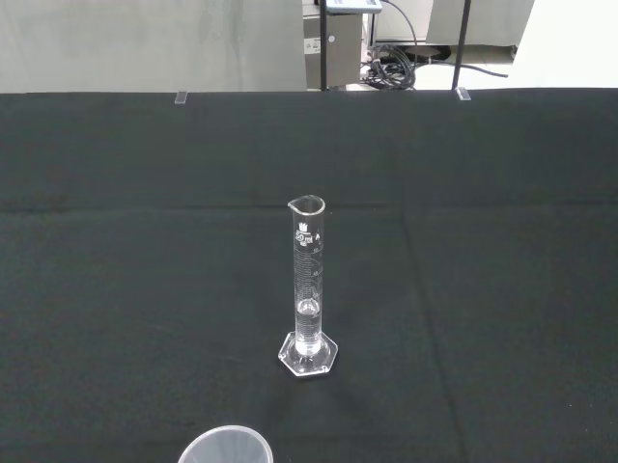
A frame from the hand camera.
Query: Depth of the point at (436, 99) from the viewer, in centimeters?
Result: About 104.4 centimeters.
Query: Depth of the point at (273, 41) from the viewer, in centimeters?
Result: About 189.1 centimeters.
Query: Depth of the point at (102, 249) from the viewer, in centimeters?
Result: About 73.8 centimeters.
Query: Depth of the point at (124, 238) from the viewer, in centimeters?
Result: About 75.4 centimeters.
